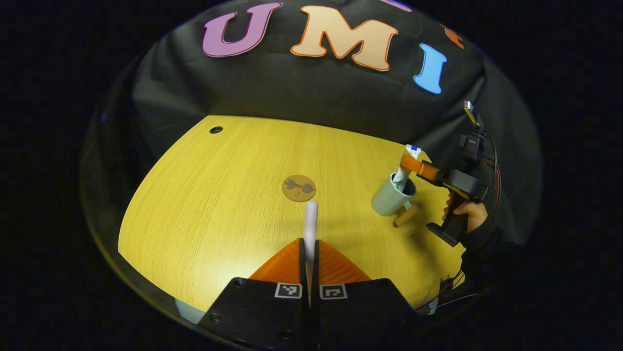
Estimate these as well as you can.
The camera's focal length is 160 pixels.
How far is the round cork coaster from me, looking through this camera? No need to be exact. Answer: roughly 0.38 m
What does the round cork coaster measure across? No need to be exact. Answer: roughly 0.08 m
